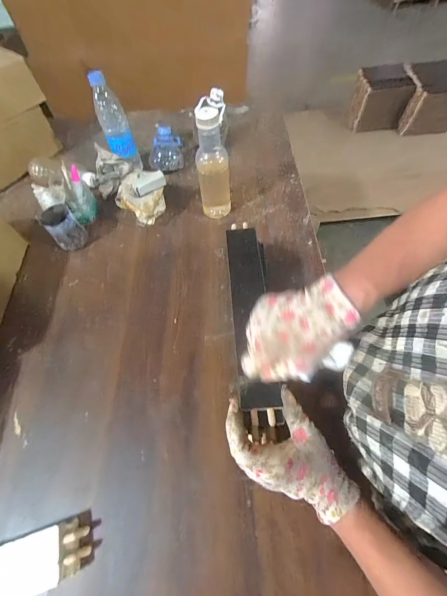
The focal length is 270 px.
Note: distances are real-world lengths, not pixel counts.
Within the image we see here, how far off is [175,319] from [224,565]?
1.121 ft

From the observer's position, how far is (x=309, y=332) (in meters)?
0.255

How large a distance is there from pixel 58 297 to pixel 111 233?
0.603ft

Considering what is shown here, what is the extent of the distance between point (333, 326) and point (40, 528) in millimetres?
437

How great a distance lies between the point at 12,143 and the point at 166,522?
2.944 feet

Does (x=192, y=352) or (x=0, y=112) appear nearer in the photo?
(x=192, y=352)

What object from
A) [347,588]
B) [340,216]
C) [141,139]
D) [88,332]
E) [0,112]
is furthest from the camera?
[340,216]

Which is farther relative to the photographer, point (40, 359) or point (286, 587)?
point (40, 359)

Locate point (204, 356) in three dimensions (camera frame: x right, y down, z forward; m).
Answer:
(-0.032, 0.099, 0.453)

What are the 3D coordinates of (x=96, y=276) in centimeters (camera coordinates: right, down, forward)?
(-26.0, -4.3, 54.3)

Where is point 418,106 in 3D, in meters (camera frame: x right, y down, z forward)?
(1.088, -1.069, 1.481)

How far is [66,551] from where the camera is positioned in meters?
0.316

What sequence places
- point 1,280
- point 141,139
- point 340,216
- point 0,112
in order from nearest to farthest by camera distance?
1. point 1,280
2. point 0,112
3. point 141,139
4. point 340,216

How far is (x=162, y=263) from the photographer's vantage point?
0.564m

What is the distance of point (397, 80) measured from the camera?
1514 mm

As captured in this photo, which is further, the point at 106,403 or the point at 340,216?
the point at 340,216

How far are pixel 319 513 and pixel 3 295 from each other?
0.648 m

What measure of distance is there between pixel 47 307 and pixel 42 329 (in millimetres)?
48

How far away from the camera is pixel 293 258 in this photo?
53.8 cm

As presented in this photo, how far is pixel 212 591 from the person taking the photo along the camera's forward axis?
31.5cm

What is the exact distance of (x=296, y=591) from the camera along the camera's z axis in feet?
1.014

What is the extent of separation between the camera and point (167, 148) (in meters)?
0.661

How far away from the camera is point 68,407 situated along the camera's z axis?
42.2cm
